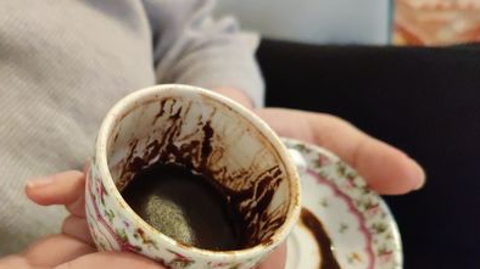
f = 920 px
Input: What width must the gripper clear to close on the white porcelain cup located at [205, 153]? Reply in plain English.
Output: Around 2.4 in, I'd say.
Input: What's the camera's distance to the white porcelain cup located at [205, 153]? Reply in plain English.
Output: 11.3 in, roughly.
